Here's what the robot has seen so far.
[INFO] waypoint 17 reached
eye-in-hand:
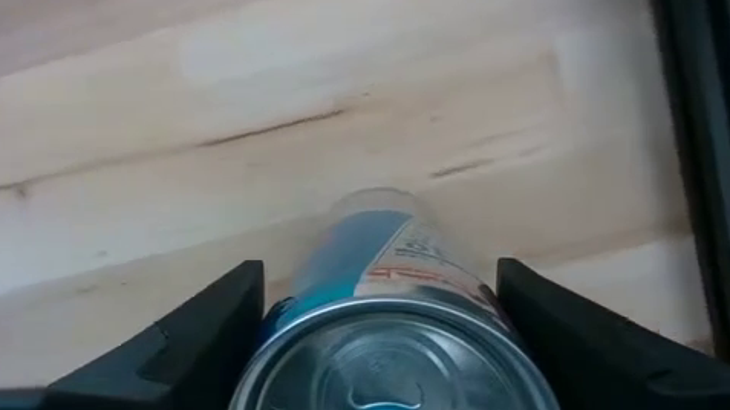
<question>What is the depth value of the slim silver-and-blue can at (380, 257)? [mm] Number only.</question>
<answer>90</answer>
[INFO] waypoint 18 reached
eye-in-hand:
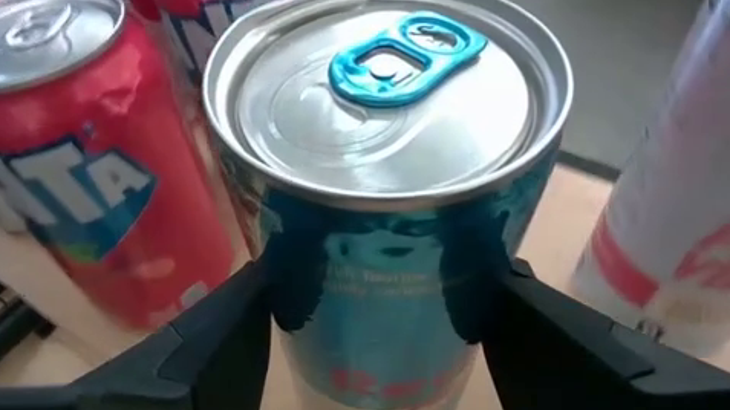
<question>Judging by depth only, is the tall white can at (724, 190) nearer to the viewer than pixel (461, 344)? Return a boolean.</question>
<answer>False</answer>
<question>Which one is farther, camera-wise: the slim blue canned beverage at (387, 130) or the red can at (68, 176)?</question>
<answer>red can</answer>
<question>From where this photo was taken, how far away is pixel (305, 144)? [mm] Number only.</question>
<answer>76</answer>
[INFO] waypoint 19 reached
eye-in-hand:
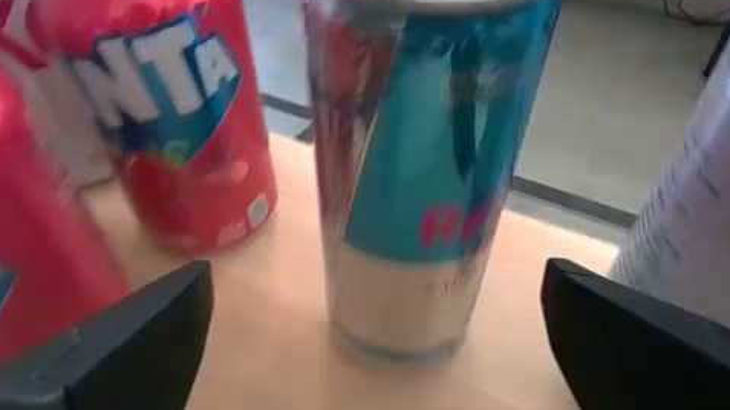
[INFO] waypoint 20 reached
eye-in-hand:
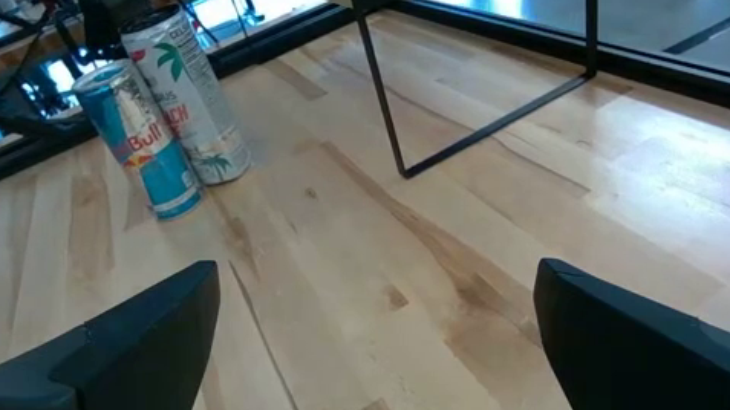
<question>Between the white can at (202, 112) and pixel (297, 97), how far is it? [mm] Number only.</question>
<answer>171</answer>
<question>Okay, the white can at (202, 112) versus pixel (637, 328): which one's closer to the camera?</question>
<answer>pixel (637, 328)</answer>
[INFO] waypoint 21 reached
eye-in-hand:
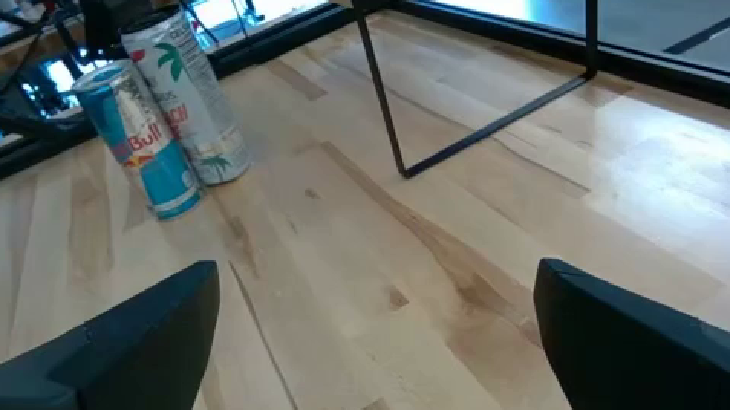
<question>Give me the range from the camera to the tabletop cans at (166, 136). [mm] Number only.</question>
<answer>428</answer>
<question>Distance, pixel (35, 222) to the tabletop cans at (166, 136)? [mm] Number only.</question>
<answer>215</answer>
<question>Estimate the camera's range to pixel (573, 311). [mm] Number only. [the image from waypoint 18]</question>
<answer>84</answer>
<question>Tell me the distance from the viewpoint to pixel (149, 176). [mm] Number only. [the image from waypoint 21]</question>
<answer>427</answer>
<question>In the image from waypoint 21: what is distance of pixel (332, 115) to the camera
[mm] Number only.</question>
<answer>524</answer>
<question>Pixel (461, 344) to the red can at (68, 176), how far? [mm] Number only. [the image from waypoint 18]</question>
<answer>113</answer>
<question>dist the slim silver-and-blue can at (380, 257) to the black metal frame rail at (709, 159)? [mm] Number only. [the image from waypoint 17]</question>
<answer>171</answer>
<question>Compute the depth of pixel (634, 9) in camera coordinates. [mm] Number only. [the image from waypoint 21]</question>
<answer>2159</answer>
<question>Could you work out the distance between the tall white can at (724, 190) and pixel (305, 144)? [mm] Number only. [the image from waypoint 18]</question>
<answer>111</answer>
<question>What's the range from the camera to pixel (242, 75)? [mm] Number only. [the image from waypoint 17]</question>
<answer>209</answer>
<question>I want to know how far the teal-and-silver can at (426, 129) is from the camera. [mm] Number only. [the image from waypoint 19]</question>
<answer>103</answer>
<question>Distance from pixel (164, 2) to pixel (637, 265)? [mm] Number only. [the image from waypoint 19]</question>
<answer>146</answer>
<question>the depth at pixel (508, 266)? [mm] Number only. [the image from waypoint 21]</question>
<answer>305</answer>
